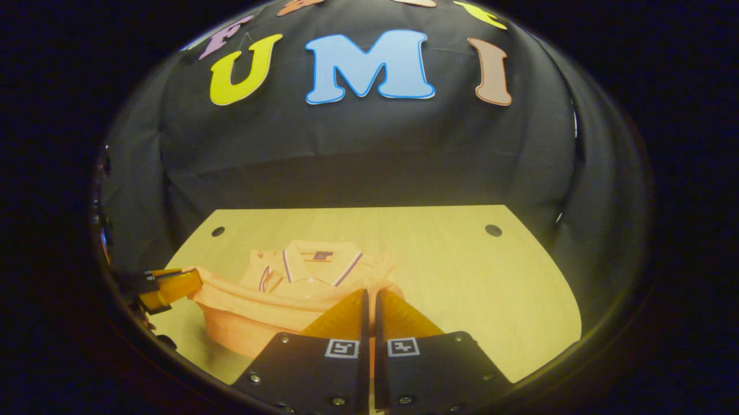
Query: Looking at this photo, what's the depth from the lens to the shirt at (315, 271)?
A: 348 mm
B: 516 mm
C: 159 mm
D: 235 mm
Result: A: 348 mm
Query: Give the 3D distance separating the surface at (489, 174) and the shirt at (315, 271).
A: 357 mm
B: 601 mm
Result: B: 601 mm
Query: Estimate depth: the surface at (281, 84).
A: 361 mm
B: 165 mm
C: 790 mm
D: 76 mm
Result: A: 361 mm
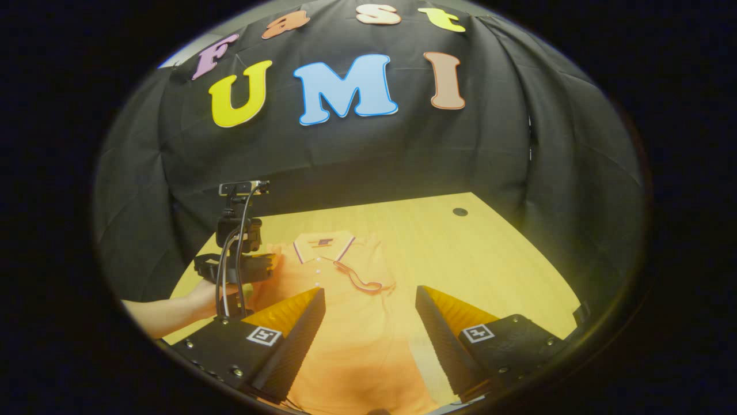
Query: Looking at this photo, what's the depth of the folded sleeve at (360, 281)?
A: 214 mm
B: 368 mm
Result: B: 368 mm
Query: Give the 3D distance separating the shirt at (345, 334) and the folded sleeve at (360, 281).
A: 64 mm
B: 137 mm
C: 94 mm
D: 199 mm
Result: B: 137 mm
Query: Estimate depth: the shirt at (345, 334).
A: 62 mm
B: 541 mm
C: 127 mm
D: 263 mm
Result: D: 263 mm
